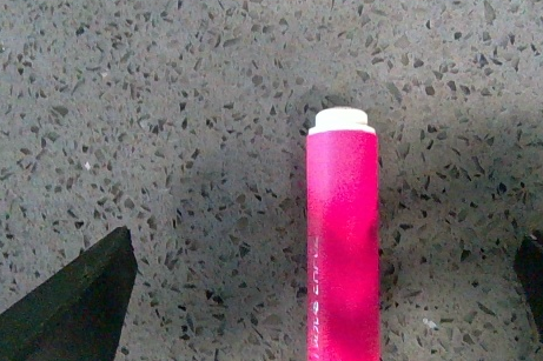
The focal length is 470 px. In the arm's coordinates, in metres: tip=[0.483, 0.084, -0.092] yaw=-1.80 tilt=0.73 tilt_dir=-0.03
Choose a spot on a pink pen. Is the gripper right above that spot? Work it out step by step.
Pink pen: at (342, 144)
Where the gripper would land: (317, 243)
Gap right in the picture ≈ 0.006 m
Gap up in the picture ≈ 0.021 m
Picture right, in the arm's axes = (cos(yaw), sin(yaw)) = (cos(-1.80), sin(-1.80)) = (-0.227, -0.974)
Picture up, in the arm's axes = (-sin(yaw), cos(yaw)) = (0.974, -0.227)
Move = gap right × picture right + gap up × picture up = 0.006 × (-0.227, -0.974) + 0.021 × (0.974, -0.227) = (0.019, -0.011) m
Target = tip + move = (0.483, 0.084) + (0.019, -0.011) = (0.502, 0.073) m
Length of the move = √(0.019² + (-0.011)²) = 0.022 m
Lined up (within 0.02 m)? 0.022 ≥ 0.02, so no
